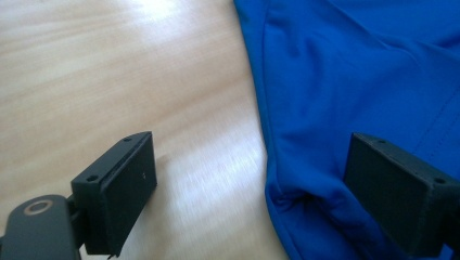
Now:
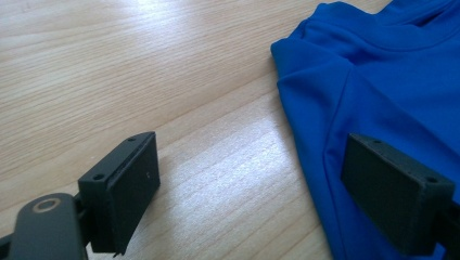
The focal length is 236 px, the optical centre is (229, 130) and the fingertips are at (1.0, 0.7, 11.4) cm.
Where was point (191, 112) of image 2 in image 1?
[190, 106]
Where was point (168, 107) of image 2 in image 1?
[168, 102]
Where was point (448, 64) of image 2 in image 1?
out of view
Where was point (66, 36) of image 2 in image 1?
[83, 24]
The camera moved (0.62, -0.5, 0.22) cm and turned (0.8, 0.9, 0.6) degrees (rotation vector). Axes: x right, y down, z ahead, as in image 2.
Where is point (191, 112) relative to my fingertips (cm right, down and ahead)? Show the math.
Match in image 1: (190, 106)
Lens distortion: small
With the camera's turn undone = (190, 106) rotated by (-0.8, -0.9, -0.6) degrees = (186, 110)
Shift in x = 186 − 191 = -5 px, too small to triangulate
Depth by eye ≈ 12.0 cm
Right of the camera = (x − centre x) × depth / focal length = (191 − 229) × 12.0 / 236 = -1.9 cm
Down from the camera = (y − centre y) × depth / focal length = (112 − 130) × 12.0 / 236 = -0.9 cm
From the fingertips = (right, down, depth) − fingertips = (-1.9, -0.9, 12.0) − (1.0, 0.7, 11.4) = (-2.9, -1.6, 0.6) cm
Would closing now pinch that exact spot? maybe
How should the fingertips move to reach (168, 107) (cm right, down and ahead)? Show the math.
Match in image 1: (168, 102)
Lens distortion: small
With the camera's turn undone = (168, 102) rotated by (-0.8, -0.9, -0.6) degrees = (164, 106)
Shift in x = 164 − 168 = -4 px, too small to triangulate
Depth by eye ≈ 12.1 cm
Right of the camera = (x − centre x) × depth / focal length = (168 − 229) × 12.1 / 236 = -3.1 cm
Down from the camera = (y − centre y) × depth / focal length = (107 − 130) × 12.1 / 236 = -1.2 cm
From the fingertips = (right, down, depth) − fingertips = (-3.1, -1.2, 12.1) − (1.0, 0.7, 11.4) = (-4.1, -1.9, 0.7) cm
Would closing now pinch that exact spot? maybe
